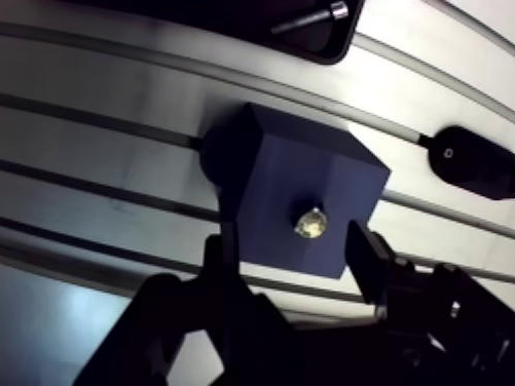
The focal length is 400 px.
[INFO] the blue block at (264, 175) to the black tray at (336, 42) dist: 4 inches
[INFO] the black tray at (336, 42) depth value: 9 inches
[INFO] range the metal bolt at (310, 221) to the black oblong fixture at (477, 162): 6 inches
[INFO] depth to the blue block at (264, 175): 8 inches
